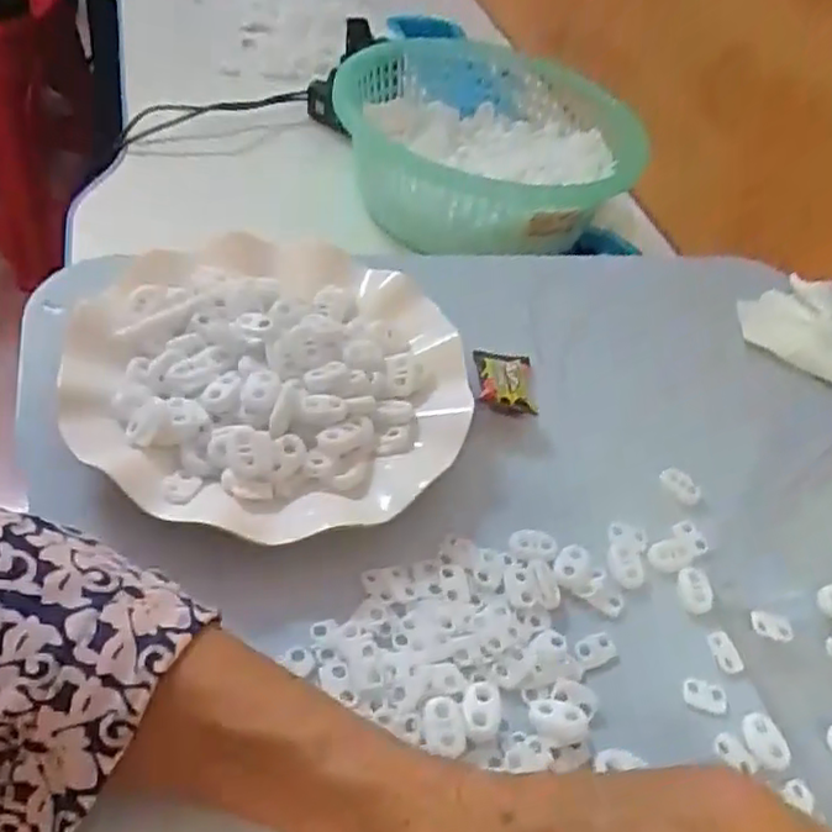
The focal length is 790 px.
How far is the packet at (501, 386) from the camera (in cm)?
41.4
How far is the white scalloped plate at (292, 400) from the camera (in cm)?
38.1
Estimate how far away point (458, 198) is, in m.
0.568
